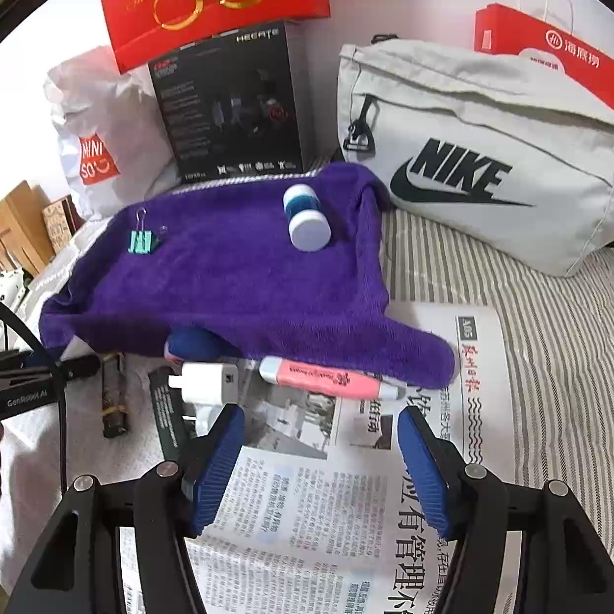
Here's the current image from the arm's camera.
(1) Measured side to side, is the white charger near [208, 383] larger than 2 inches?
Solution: no
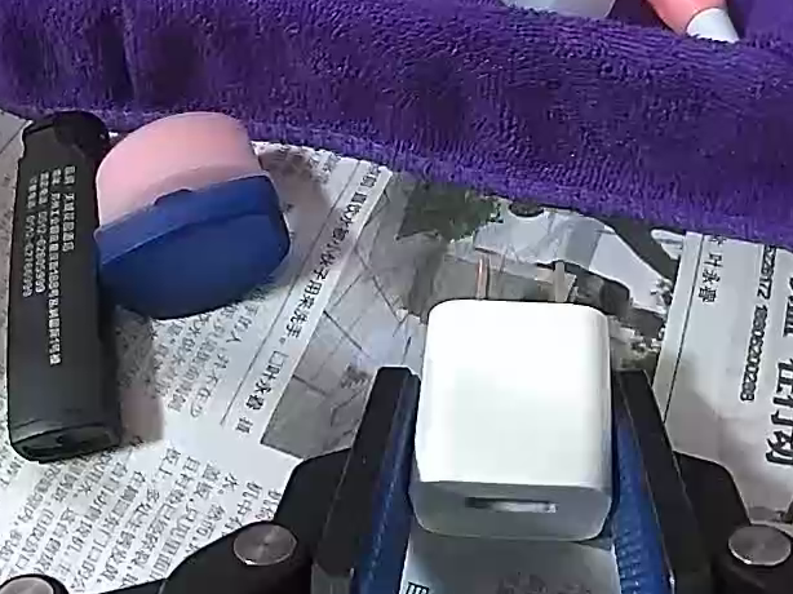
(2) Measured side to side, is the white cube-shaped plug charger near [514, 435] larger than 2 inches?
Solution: no
